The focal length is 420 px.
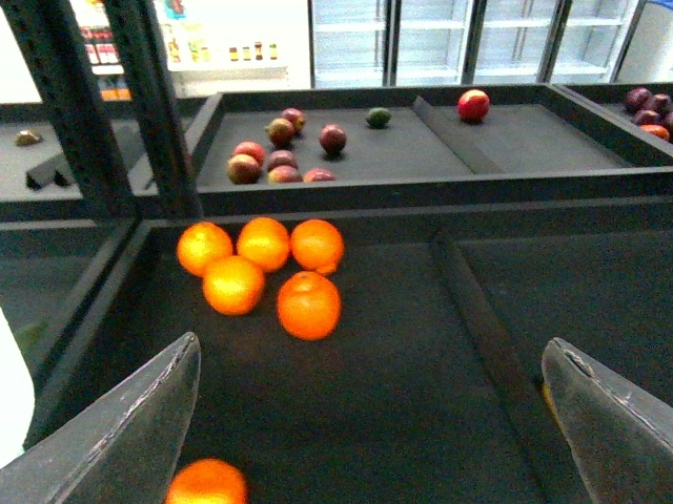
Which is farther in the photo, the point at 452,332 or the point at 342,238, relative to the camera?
the point at 342,238

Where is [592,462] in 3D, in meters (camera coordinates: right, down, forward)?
(0.052, 0.042, 0.084)

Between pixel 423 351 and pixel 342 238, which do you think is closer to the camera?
pixel 423 351

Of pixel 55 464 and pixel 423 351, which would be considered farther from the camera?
pixel 423 351

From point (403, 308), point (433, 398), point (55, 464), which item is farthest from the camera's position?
point (403, 308)

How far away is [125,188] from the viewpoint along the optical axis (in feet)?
2.572

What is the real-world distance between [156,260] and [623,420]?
788mm

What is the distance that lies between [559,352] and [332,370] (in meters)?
0.494

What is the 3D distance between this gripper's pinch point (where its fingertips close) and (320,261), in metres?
0.603

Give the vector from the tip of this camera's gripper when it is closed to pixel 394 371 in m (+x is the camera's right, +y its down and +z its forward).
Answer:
(0.071, 0.133, 0.470)

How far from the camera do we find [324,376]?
22.00 inches

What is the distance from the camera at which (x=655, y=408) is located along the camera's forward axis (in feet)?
0.243

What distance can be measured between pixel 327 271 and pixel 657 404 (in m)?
0.647

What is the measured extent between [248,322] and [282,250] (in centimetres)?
14.3

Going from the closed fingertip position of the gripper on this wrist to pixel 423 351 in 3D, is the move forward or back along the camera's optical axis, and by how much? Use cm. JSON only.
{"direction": "forward", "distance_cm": 49.9}

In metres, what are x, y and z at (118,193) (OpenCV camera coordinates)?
(-0.407, -0.118, 0.774)

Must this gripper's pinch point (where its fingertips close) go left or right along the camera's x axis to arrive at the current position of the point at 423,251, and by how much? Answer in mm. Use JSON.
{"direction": "right", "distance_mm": 158}

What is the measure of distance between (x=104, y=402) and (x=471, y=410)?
523 millimetres

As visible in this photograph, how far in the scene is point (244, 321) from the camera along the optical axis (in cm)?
62.7

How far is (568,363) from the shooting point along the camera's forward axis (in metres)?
0.090

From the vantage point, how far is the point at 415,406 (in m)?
0.529

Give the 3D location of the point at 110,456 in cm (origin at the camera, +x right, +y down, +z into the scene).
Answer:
(-3.6, 3.2, 6.7)

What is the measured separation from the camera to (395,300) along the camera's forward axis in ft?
2.242

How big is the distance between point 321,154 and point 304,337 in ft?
2.253

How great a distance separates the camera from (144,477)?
0.252 feet

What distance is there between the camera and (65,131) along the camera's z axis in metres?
0.691

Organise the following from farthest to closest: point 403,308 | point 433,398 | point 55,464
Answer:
point 403,308 > point 433,398 > point 55,464
